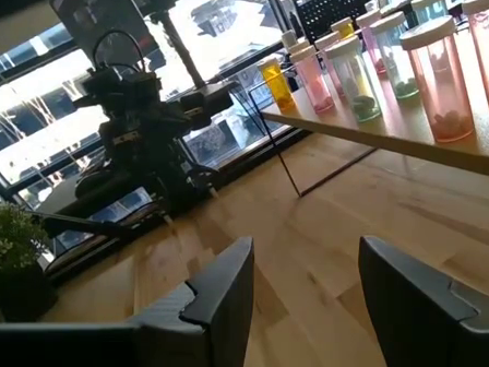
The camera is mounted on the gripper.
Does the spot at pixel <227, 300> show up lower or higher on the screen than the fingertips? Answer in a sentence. In the frame, the spot at pixel <227, 300> appears lower than the fingertips.
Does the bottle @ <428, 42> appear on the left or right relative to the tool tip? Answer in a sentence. Compared with the jaws, the bottle @ <428, 42> is off to the right.
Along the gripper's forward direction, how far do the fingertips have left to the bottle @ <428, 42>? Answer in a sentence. Only counting the approach direction, the bottle @ <428, 42> is forward of the fingertip plane by 93 millimeters.
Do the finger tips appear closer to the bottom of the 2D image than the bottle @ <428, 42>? Yes.
